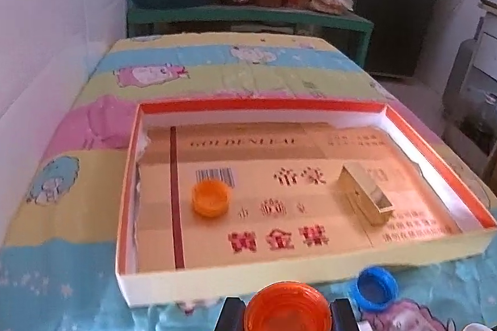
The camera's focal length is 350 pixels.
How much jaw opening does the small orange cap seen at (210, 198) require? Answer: 3.0 centimetres
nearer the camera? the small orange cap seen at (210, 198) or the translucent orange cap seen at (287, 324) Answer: the translucent orange cap
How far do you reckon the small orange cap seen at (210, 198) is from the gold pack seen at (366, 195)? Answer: 12.9 centimetres
